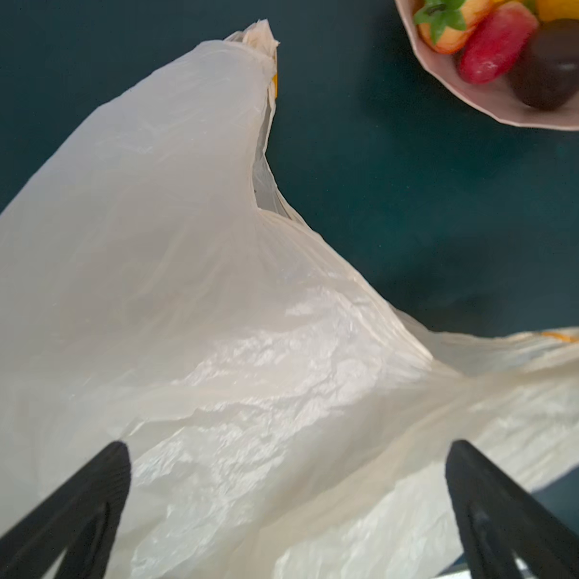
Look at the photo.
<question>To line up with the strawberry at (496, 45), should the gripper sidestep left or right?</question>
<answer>Right.</answer>
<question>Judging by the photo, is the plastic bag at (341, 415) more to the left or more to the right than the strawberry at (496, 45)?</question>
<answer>Left.</answer>
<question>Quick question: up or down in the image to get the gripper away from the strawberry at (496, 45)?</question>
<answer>Down.</answer>
